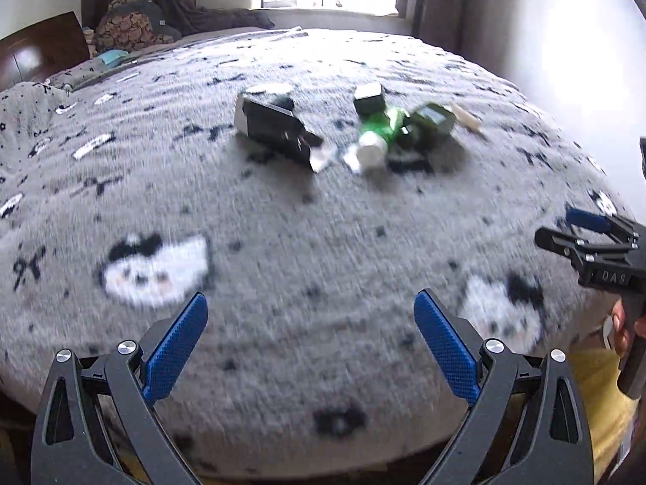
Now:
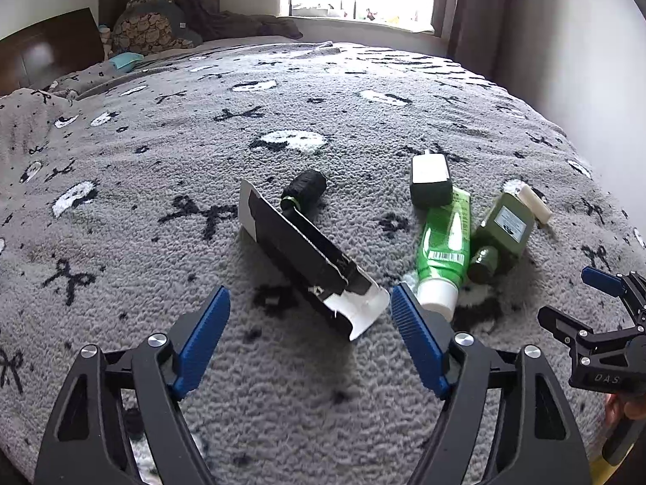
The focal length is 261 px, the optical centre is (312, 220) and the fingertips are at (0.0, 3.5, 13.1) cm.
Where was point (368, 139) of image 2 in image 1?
[326, 85]
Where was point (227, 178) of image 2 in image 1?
[223, 112]
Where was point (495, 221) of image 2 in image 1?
[417, 113]
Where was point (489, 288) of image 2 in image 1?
[418, 154]
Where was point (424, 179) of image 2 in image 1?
[363, 96]
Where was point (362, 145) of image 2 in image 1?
[322, 88]
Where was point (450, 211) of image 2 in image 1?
[384, 114]
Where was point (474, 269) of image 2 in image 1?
[401, 138]
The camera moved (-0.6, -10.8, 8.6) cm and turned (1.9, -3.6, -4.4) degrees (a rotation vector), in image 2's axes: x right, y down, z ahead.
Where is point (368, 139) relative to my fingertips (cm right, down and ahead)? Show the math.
In image 1: (326, 85)
Lens distortion: too large to triangulate
Estimated depth ≈ 31.6 cm
Right of the camera ≈ 7.1 cm
Down from the camera ≈ -10.3 cm
From the fingertips = (right, down, depth) − fingertips = (7.1, -10.3, 31.6) − (0.0, 3.5, 13.1) = (7.1, -13.8, 18.5) cm
Between the fingers? no
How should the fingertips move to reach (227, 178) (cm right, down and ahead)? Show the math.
In image 1: (223, 112)
Lens distortion: too large to triangulate
Estimated depth ≈ 26.0 cm
Right of the camera ≈ -8.9 cm
Down from the camera ≈ -4.3 cm
From the fingertips = (right, down, depth) − fingertips = (-8.9, -4.3, 26.0) − (0.0, 3.5, 13.1) = (-8.9, -7.8, 12.9) cm
Between the fingers? no
